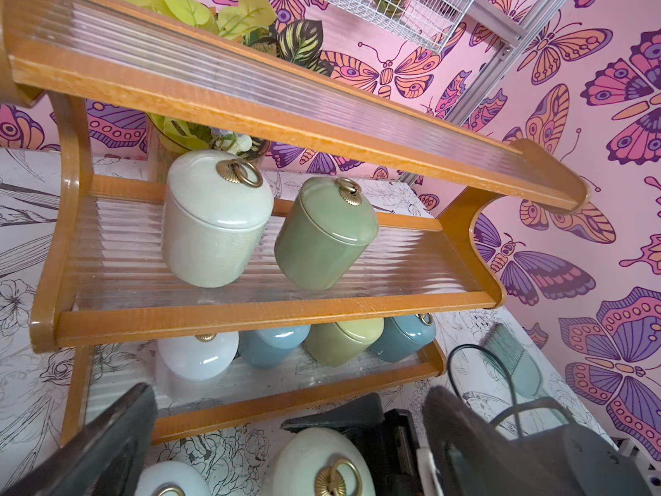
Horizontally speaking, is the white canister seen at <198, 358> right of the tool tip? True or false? False.
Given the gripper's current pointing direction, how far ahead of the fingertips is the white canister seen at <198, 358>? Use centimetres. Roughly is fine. 11 cm.
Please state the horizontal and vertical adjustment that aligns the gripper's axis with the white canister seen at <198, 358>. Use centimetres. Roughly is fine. 8 cm to the left, 11 cm down.
